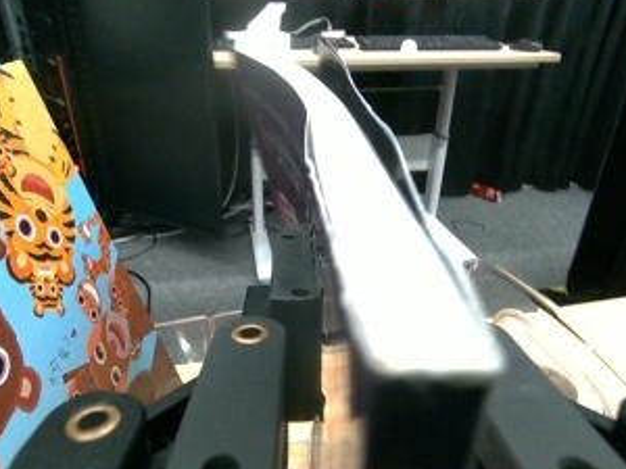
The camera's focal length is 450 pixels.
How far from the camera would you say the surface at (554, 99) is? Give it in m.
2.16 m.
How far off is the surface at (9, 436) from the surface at (213, 255)? Give it in m.
1.64 m.
From where this photo was taken, how far away is the surface at (526, 117)? Give it in m.
2.16 m.
Identify whichever of the surface at (213, 255) and the surface at (455, 38) lies farther from the camera.
The surface at (213, 255).
How far is the surface at (466, 159) from me, looking through this camera? Give it in m.
2.18 m.
depth of the surface at (9, 436)
Give it in m.
0.12 m.
